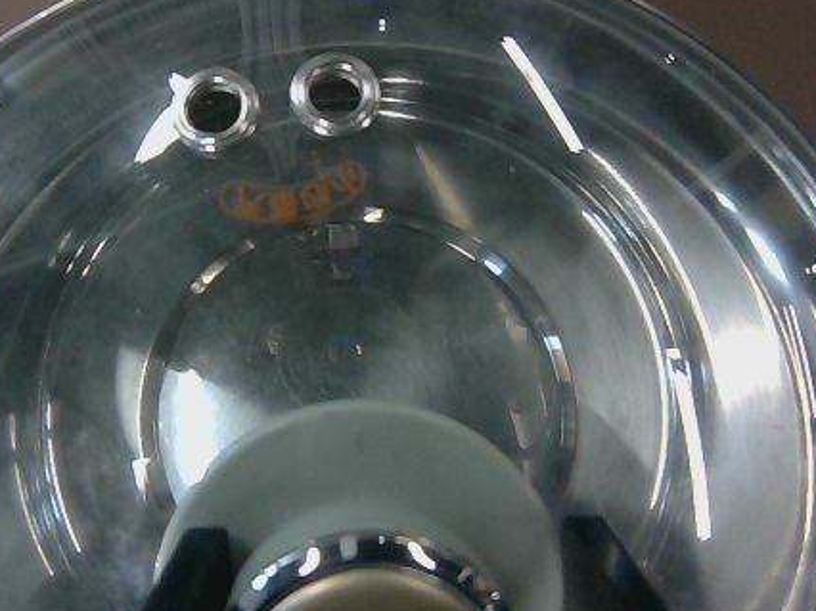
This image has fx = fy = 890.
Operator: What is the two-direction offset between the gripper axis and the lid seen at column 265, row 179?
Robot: The gripper should go 0.028 m left and 0.067 m up.
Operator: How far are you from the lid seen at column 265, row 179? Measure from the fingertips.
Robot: 0.110 m, roughly.
